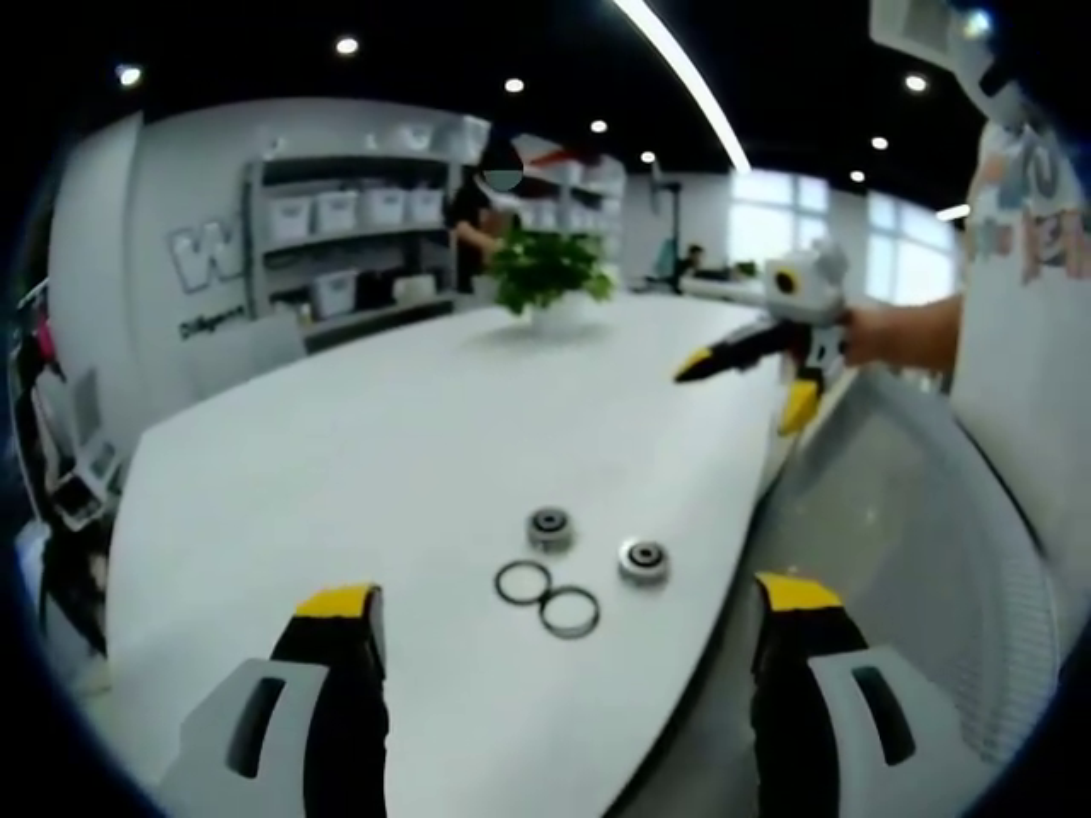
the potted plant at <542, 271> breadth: 34.0 cm
